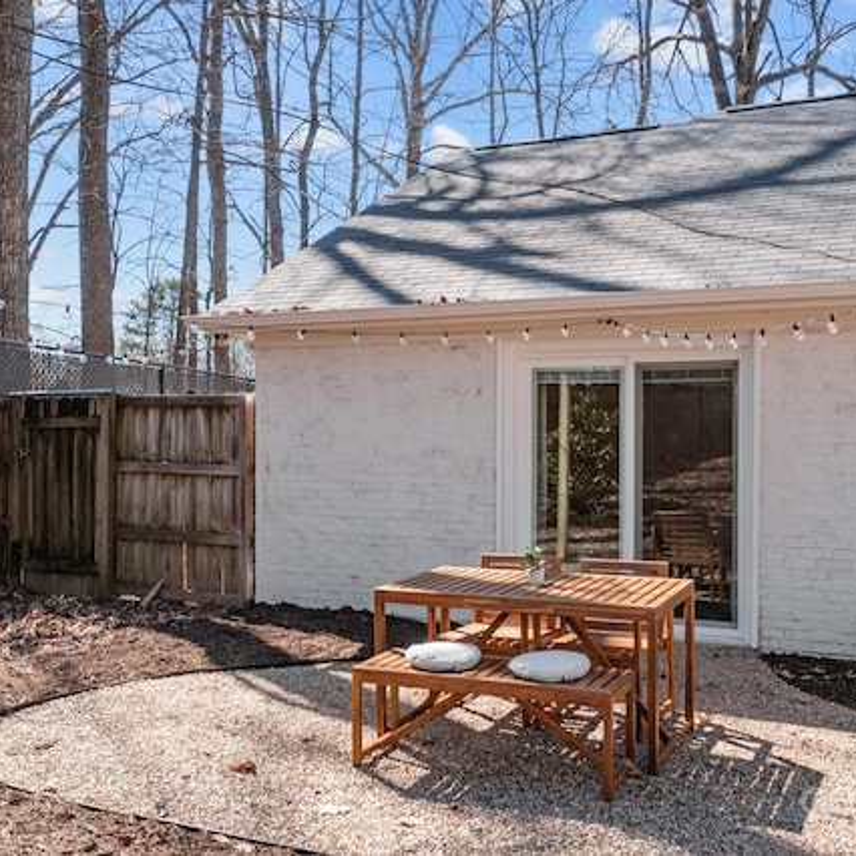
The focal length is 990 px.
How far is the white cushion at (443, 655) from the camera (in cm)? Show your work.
Opposite edges: (404, 655), (481, 658)
True size ≈ 35.1 cm
Apparent size = √((481 - 404)² + (658 - 655)²) = 77 px
Depth = focal length × true size / apparent size = 990 × 35.1 / 77 = 451.3 cm
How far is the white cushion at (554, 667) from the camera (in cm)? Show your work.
Opposite edges: (507, 666), (591, 666)
True size ≈ 37.1 cm
Apparent size = 591 - 507 = 84 px
Depth = focal length × true size / apparent size = 990 × 37.1 / 84 = 437.2 cm
